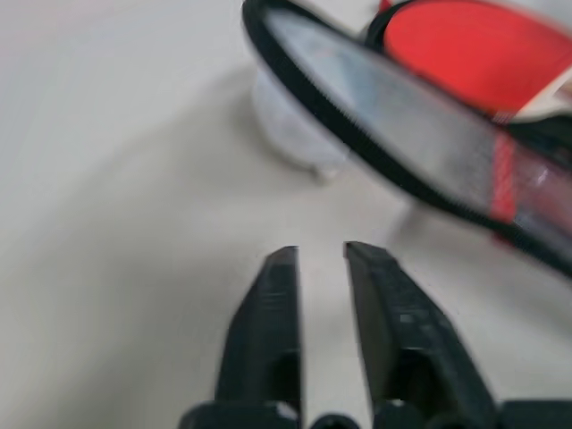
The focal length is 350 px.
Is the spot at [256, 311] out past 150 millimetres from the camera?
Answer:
No.
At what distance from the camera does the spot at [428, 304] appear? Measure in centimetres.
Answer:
6.9 centimetres.
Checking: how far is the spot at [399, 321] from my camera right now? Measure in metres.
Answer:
0.065 metres.
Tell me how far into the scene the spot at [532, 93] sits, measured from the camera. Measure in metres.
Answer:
0.264 metres.
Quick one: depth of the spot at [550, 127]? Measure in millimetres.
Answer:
237 millimetres.
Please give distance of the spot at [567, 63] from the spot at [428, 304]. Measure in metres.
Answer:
0.330 metres.
